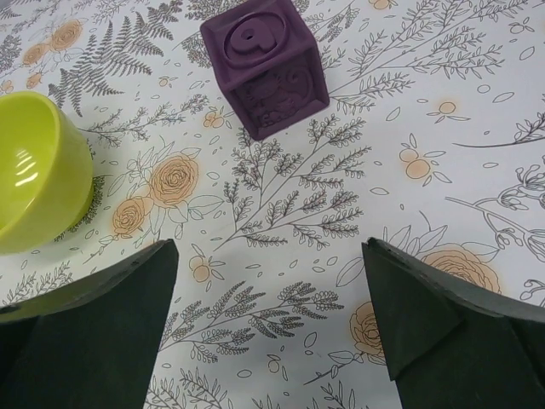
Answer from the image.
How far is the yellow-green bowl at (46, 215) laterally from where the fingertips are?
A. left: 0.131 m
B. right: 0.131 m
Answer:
A
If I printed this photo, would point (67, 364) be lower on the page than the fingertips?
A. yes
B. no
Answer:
A
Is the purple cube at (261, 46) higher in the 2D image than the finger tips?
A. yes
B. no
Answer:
A
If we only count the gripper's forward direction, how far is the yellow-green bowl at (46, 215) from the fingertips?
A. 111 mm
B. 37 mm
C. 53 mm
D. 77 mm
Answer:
B
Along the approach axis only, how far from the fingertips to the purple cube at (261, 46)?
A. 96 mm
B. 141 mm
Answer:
A
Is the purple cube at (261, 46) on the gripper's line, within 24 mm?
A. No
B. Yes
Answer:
A
